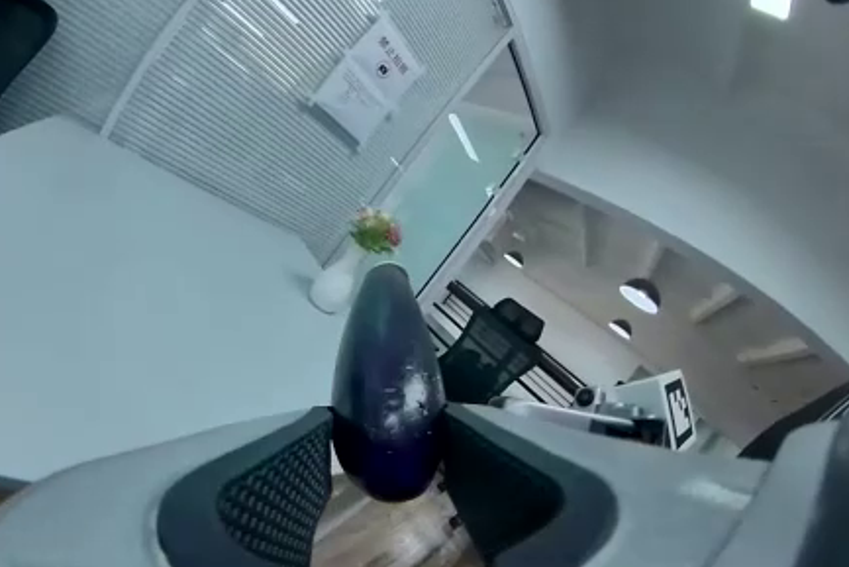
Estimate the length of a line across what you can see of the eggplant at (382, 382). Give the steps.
Real size ≈ 4.0 cm
Endpoints: (334, 382), (442, 382)
Apparent size = 442 - 334 = 108 px
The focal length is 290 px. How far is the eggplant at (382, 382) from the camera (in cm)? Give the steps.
Distance from the camera = focal length · real size / apparent size = 290 · 4.0 / 108 = 10.7 cm
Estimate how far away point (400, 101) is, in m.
1.29
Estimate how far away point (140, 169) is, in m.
0.71
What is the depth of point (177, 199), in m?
0.74
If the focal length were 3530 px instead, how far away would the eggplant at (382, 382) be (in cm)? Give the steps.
Distance from the camera = focal length · real size / apparent size = 3530 · 4.0 / 108 = 130.7 cm
